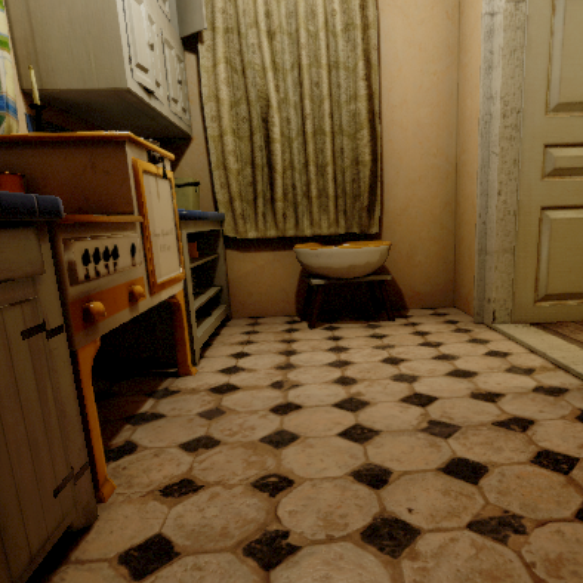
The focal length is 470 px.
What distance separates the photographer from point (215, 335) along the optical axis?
3293mm

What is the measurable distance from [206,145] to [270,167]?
52 centimetres

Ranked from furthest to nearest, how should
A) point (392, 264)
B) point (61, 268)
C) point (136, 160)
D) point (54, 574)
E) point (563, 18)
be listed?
1. point (392, 264)
2. point (563, 18)
3. point (136, 160)
4. point (61, 268)
5. point (54, 574)

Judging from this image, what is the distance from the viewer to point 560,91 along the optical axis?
8.97ft

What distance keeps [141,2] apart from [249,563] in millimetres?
2615

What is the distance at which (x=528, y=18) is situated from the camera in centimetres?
269

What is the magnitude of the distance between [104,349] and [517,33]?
9.48ft

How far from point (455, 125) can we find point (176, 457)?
10.4 feet

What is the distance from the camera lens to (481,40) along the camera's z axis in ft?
9.60

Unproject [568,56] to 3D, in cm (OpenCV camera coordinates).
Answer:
(162, -135, 271)

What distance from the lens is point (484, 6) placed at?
2.87 m

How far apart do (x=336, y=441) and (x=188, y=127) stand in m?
2.70

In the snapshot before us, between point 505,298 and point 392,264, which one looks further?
point 392,264

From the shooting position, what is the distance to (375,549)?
1.02 m

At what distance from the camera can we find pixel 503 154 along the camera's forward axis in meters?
2.82

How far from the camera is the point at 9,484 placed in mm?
918

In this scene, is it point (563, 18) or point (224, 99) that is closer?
point (563, 18)

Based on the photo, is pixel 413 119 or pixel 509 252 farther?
pixel 413 119

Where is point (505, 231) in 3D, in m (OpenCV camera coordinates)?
(1.36, -0.37, 2.89)

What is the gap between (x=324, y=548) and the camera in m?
1.05

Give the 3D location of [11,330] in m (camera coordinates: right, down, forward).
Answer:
(-0.53, 0.08, 0.98)

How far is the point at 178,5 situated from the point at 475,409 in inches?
128

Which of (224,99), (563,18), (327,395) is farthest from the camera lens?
(224,99)
